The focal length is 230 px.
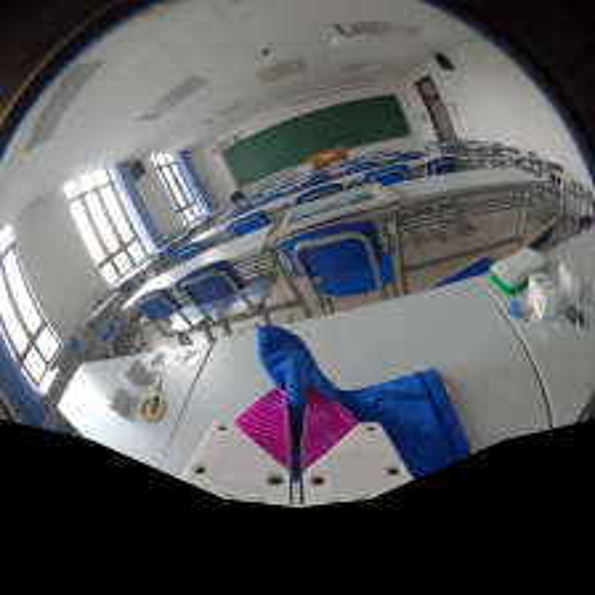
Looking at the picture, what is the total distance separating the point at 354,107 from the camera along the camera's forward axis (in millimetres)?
4768

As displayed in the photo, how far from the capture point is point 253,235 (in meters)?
1.308

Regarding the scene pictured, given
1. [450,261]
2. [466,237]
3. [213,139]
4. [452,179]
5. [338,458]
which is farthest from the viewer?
[213,139]

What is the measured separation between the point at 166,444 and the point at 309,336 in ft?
1.175

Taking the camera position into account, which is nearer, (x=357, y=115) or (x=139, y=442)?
(x=139, y=442)

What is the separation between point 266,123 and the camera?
5.351 m

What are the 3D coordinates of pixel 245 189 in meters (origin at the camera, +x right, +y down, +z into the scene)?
(-1.621, -3.318, 6.571)

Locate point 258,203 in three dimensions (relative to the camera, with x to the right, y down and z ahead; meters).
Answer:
(-0.465, -1.118, 2.600)

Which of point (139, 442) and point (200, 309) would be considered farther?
point (200, 309)

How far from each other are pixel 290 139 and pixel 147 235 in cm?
464.4

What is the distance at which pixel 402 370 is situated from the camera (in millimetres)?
292

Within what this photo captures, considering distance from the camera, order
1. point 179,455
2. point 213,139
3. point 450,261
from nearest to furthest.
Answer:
point 179,455 → point 450,261 → point 213,139

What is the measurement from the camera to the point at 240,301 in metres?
1.384

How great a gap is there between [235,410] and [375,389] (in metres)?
0.230

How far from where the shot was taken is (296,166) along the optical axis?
601.4 cm

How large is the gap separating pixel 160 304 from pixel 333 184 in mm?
1458

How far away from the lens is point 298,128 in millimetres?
5357

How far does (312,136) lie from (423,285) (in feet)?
19.581

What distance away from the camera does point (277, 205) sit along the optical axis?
1.943m

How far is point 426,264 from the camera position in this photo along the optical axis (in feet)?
4.904

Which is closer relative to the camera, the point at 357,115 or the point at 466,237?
the point at 466,237

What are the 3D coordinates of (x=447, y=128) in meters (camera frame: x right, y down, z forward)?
(3.806, -4.269, 3.658)

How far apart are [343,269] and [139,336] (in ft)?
11.409
